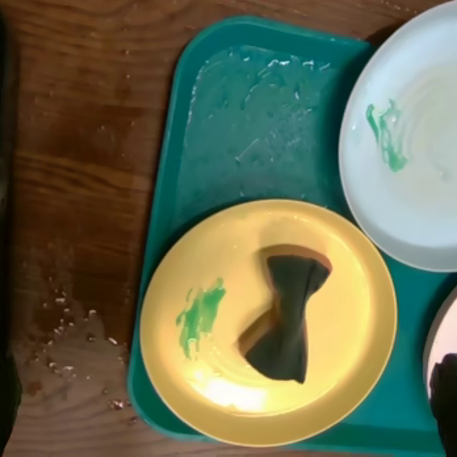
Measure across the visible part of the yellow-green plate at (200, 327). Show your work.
Actual span: about 18.9 cm
Edges: (141, 323), (395, 323)
Span in the image = 395 - 141 = 254 px
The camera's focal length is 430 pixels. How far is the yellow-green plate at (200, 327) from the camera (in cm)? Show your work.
Distance = focal length * actual span / span in the image = 430 * 18.9 / 254 = 32.0 cm
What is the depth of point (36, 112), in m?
0.28
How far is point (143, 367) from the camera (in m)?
0.32
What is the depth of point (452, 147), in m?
0.32
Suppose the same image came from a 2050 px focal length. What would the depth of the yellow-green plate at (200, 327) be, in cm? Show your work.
Distance = focal length * actual span / span in the image = 2050 * 18.9 / 254 = 152.5 cm
